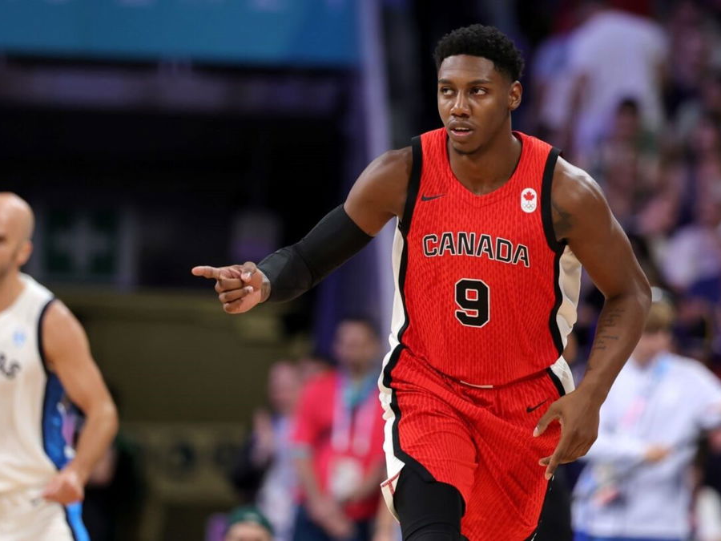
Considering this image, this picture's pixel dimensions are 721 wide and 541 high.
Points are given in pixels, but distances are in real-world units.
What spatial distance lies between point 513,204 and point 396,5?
1831 centimetres

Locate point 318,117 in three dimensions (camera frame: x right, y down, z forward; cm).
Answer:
(-42, -155, 3000)

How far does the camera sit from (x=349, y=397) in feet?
62.0

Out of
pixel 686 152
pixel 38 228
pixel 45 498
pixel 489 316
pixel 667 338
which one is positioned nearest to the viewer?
pixel 489 316

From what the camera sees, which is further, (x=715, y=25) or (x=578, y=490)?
(x=715, y=25)

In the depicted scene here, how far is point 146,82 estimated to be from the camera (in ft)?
93.1

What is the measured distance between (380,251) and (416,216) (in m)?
13.9

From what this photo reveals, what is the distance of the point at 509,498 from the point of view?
10560mm

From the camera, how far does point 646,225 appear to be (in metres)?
23.3

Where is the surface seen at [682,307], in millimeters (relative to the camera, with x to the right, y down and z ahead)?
(2295, 262, 21131)

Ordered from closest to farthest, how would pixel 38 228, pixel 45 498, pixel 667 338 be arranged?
pixel 45 498 → pixel 667 338 → pixel 38 228

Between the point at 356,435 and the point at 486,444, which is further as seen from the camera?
the point at 356,435

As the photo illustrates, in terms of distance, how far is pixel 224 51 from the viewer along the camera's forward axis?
26927mm

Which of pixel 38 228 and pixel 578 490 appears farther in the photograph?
pixel 38 228

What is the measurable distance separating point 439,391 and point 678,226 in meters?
13.4

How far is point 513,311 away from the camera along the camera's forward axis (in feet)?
34.2

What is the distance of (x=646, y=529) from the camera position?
54.8 ft

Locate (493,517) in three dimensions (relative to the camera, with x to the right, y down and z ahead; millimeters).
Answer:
(473, 874, 10521)

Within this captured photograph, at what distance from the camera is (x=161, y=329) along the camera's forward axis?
112ft

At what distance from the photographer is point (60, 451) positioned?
1396 cm

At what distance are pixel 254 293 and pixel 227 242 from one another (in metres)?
25.0

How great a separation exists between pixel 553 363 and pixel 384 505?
760cm

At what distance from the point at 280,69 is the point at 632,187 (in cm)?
552
